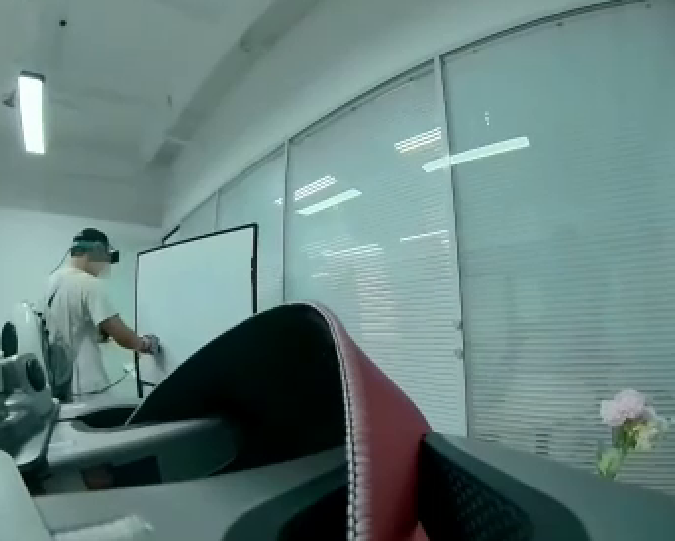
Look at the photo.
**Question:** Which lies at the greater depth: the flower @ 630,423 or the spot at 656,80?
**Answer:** the spot at 656,80

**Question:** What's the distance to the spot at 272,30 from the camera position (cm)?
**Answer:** 220.2 cm

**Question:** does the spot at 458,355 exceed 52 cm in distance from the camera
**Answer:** yes

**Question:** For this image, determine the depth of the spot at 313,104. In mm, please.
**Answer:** 1796 mm

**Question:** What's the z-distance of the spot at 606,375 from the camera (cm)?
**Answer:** 61.9 cm

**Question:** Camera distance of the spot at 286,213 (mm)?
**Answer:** 1893 mm

